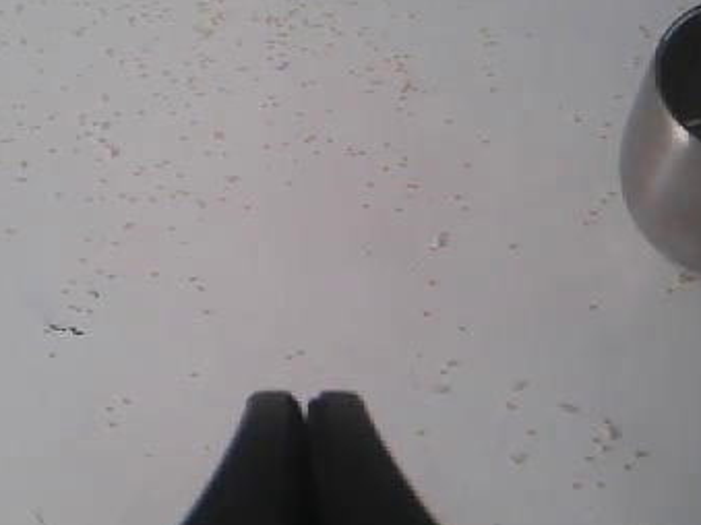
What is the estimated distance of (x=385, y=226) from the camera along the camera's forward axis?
0.380m

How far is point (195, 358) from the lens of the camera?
360 mm

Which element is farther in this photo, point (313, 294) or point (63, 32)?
point (63, 32)

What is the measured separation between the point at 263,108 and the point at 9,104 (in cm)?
11.1

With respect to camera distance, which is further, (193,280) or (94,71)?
(94,71)

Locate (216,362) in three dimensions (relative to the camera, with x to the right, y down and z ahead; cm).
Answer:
(-4.7, 3.5, 35.8)

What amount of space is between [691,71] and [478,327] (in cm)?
10.9

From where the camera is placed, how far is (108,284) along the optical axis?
0.377 meters

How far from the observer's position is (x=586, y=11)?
1.378 feet

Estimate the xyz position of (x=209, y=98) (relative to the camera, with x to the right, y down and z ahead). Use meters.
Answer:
(-0.058, -0.068, 0.417)

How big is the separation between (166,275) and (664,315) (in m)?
0.176

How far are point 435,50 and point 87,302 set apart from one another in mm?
173

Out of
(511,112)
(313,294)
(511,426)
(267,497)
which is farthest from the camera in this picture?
(511,112)

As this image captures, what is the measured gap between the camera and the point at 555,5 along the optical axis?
1.390ft

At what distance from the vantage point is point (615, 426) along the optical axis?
33.6cm

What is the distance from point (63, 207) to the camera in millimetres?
396

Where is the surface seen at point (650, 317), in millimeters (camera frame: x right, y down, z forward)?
(100, 18, 353)

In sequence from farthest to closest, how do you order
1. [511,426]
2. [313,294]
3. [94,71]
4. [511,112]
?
[94,71], [511,112], [313,294], [511,426]

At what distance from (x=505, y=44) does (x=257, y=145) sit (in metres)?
0.110

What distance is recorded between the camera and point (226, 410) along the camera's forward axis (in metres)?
0.349

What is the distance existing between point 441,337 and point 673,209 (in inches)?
3.41

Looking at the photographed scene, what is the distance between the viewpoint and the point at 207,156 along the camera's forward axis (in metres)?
0.403
